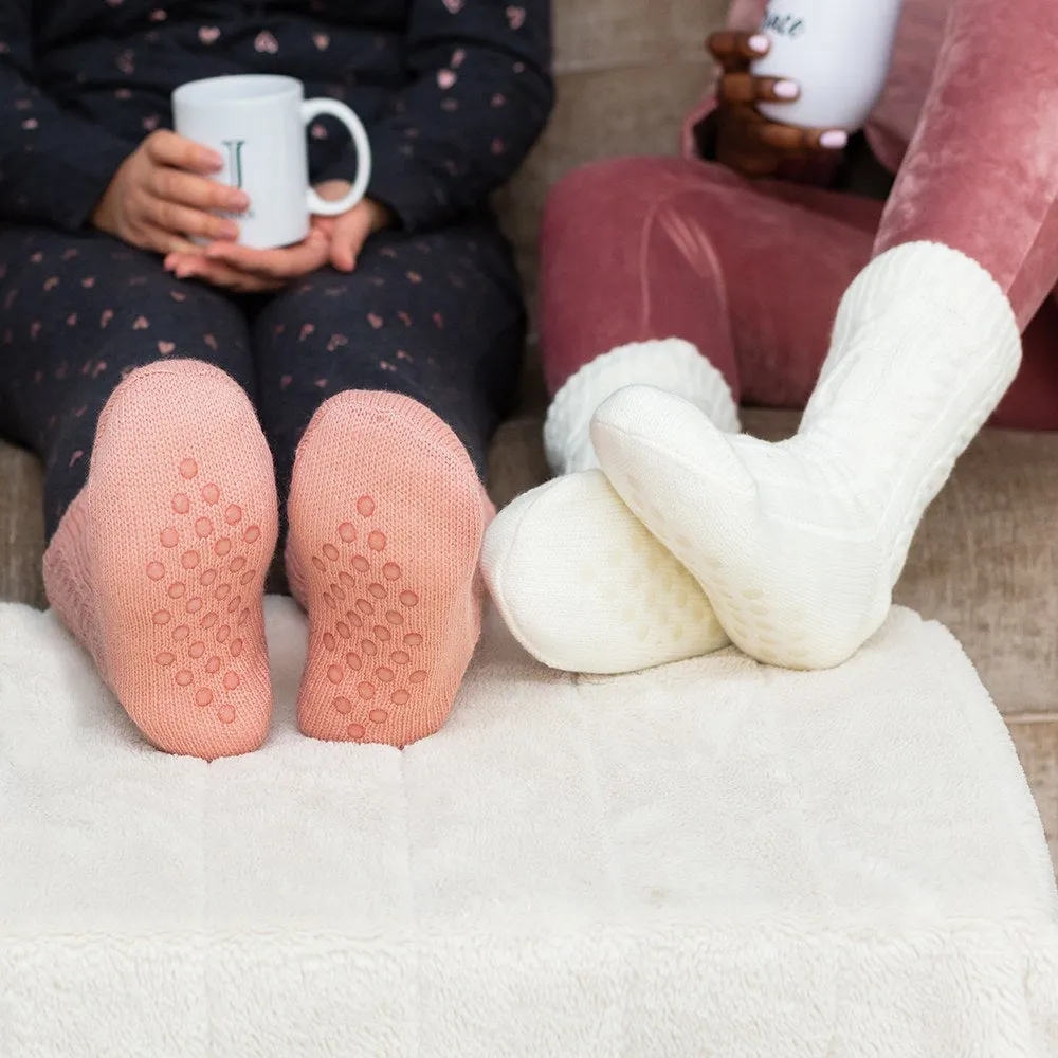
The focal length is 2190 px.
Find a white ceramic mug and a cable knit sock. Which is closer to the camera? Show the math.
White ceramic mug: at (268, 150), depth ≈ 136.4 cm
Cable knit sock: at (840, 464), depth ≈ 119.4 cm
Depths: 119.4 < 136.4
Closer to the camera: cable knit sock
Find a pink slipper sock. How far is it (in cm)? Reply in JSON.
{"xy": [175, 560], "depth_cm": 109.7}
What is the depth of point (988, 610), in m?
1.39
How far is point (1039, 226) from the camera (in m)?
1.24
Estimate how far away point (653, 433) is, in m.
1.15
